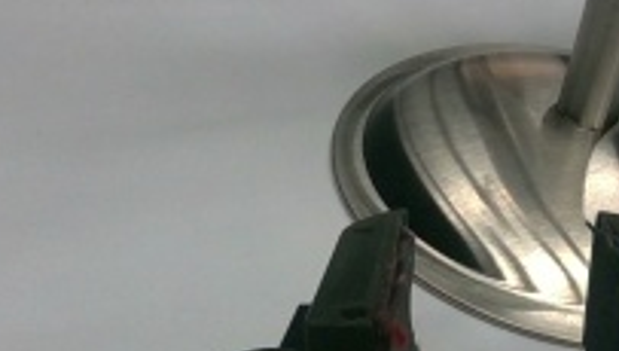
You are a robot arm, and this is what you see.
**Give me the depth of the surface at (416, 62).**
Roughly 23.5 centimetres

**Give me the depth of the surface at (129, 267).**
Roughly 16.3 centimetres

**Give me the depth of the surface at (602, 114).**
Roughly 18.0 centimetres

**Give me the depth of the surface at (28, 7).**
Roughly 26.7 centimetres

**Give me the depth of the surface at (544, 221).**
Roughly 17.0 centimetres

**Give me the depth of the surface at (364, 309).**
Roughly 7.5 centimetres

